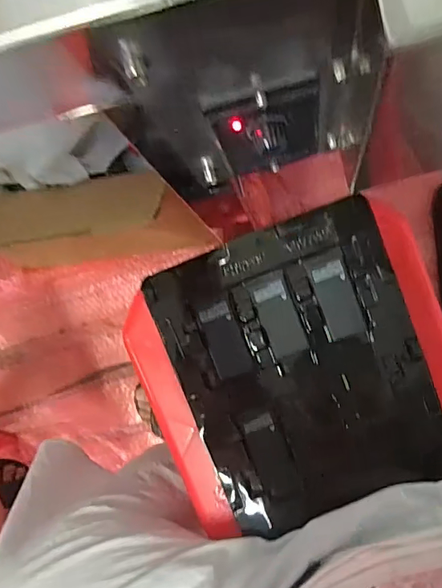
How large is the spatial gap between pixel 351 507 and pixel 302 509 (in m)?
0.05

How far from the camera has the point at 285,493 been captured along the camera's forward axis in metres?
0.41

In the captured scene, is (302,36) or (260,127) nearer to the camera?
(302,36)

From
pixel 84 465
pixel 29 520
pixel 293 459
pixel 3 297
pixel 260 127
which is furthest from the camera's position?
pixel 3 297

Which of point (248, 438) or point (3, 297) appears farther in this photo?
point (3, 297)

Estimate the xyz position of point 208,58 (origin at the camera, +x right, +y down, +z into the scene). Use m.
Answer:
(-0.002, -0.100, 0.230)

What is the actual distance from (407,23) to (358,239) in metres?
0.25

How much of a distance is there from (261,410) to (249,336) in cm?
7.0

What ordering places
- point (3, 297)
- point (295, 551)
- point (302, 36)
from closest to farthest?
1. point (302, 36)
2. point (295, 551)
3. point (3, 297)

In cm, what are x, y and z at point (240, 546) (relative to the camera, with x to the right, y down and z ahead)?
(1.7, 23.4, 39.1)

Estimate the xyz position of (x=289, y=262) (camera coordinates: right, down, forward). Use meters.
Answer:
(0.064, -0.025, 0.421)

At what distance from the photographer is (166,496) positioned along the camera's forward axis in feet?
1.57

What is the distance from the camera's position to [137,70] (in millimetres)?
210

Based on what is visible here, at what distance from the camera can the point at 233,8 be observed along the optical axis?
21.4 cm

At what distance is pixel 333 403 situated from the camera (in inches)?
16.11

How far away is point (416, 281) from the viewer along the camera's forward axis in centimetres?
41.4

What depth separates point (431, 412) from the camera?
1.266 feet

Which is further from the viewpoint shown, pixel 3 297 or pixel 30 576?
pixel 3 297

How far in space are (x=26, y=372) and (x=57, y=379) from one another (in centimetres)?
5.7

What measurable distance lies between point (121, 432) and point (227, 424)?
58.8 cm

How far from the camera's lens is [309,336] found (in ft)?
1.37

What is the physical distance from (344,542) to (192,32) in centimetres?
36.7

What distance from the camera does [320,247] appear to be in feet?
1.37
